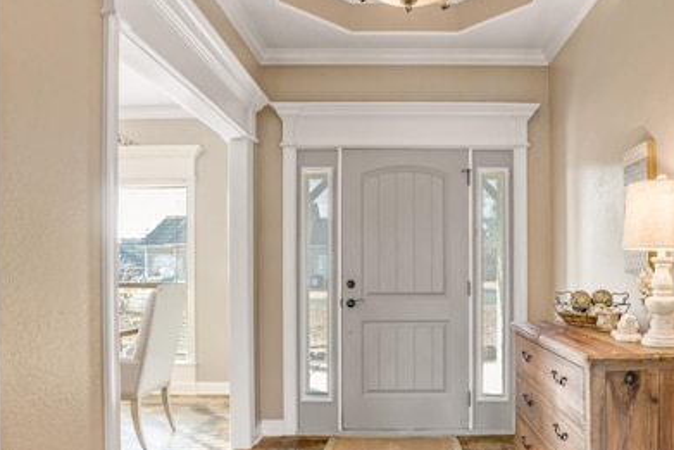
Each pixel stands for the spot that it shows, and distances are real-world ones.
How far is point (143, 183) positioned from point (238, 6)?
263 centimetres

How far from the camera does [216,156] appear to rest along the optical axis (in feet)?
18.5

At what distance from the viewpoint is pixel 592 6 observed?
3188 millimetres

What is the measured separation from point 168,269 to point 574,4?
417 centimetres

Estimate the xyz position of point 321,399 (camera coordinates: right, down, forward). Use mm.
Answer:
(-105, 1258, 4033)

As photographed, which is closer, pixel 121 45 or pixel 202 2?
pixel 121 45

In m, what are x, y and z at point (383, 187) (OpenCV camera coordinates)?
(0.34, -0.26, 4.08)

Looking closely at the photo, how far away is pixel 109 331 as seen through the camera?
2.10 meters

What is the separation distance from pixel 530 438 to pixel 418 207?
190 centimetres

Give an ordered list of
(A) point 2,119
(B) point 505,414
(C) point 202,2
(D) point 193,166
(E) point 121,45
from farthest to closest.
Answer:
(D) point 193,166 > (B) point 505,414 > (C) point 202,2 > (E) point 121,45 > (A) point 2,119

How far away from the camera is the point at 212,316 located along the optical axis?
5488 millimetres

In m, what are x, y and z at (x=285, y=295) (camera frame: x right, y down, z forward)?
(-0.36, 0.51, 4.09)

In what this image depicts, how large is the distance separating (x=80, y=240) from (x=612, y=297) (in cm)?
232

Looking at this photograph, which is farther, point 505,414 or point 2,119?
point 505,414

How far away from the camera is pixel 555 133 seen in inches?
154

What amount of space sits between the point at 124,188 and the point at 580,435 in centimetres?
492

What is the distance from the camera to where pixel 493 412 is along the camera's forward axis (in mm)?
3884

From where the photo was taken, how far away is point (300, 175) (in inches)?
164

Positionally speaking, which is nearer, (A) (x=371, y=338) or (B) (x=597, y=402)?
(B) (x=597, y=402)

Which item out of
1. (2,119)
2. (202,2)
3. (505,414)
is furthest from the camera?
(505,414)

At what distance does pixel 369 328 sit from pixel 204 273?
7.01 ft

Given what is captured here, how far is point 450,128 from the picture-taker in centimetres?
404

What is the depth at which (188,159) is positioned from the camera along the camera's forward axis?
560 centimetres
